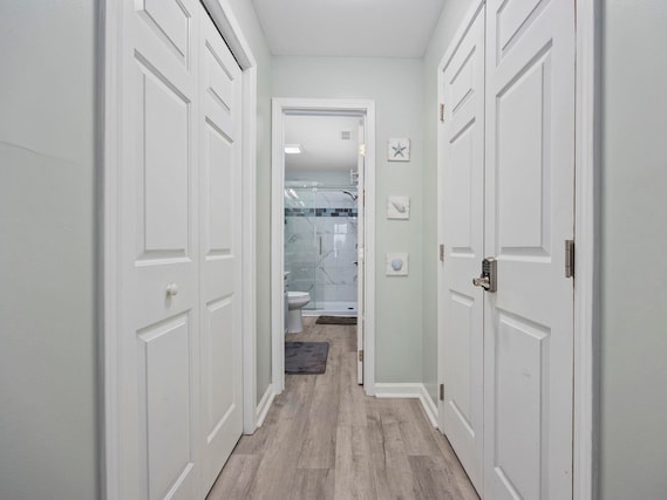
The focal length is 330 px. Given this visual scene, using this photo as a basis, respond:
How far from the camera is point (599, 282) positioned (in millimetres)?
716

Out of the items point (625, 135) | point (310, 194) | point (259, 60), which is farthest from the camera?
point (310, 194)

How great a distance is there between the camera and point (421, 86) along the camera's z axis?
7.86 feet

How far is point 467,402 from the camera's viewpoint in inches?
59.2

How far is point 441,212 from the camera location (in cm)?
189

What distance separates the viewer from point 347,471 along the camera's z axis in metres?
1.53

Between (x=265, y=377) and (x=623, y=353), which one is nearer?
(x=623, y=353)

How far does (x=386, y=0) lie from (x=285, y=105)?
0.91 metres

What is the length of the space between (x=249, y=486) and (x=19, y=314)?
1.28m

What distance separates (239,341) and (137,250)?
1002 millimetres

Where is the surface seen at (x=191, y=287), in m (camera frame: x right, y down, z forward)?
(-0.52, 0.14, 1.23)

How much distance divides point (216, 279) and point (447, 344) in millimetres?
1253

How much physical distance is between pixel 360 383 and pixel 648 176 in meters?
2.26

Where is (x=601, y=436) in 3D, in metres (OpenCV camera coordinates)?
(0.61, 0.42, 0.72)

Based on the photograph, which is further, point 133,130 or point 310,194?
point 310,194

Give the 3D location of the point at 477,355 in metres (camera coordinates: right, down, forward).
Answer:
(0.62, 0.45, 1.39)

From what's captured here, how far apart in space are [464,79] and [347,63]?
3.78 ft

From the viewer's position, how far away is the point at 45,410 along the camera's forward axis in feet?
2.05

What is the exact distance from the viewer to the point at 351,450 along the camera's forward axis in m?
1.69

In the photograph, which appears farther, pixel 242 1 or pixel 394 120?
pixel 394 120

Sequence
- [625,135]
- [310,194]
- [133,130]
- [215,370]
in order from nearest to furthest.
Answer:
[625,135] < [133,130] < [215,370] < [310,194]

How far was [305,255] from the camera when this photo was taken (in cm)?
547

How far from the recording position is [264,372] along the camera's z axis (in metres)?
2.16
